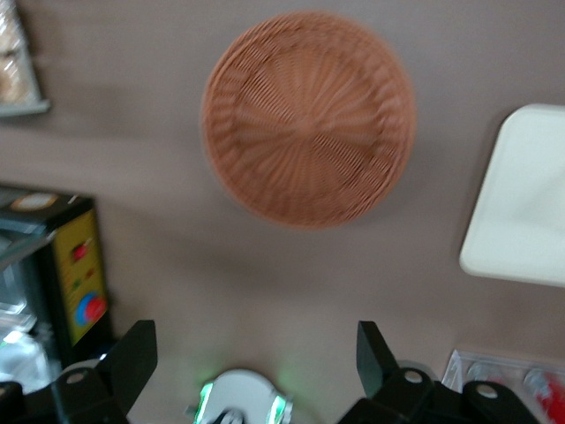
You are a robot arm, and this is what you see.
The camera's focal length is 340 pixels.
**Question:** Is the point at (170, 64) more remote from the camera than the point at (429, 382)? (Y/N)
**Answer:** Y

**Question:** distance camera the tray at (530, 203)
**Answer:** roughly 515 millimetres

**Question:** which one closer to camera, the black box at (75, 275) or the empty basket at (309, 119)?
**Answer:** the empty basket

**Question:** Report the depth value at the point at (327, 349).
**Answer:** roughly 685 millimetres

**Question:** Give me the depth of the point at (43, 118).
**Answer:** roughly 577 millimetres

